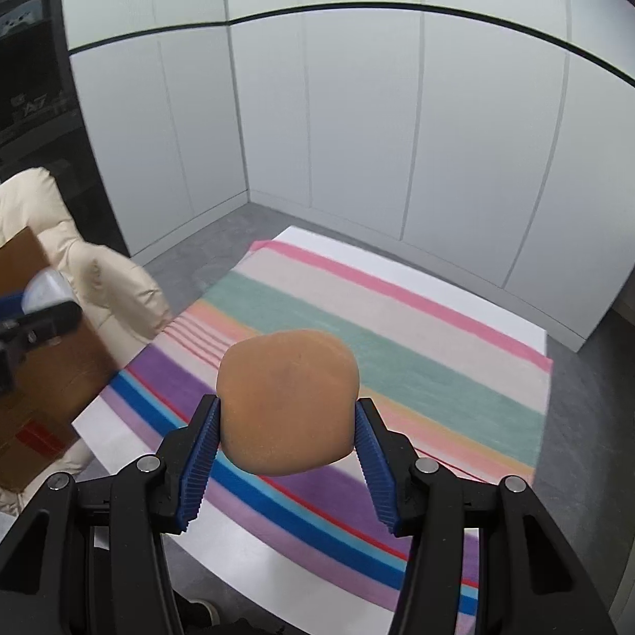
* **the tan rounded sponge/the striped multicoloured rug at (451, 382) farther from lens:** The striped multicoloured rug.
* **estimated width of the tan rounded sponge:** 5.0 cm.
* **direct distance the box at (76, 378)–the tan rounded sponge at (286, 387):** 36.9 cm.
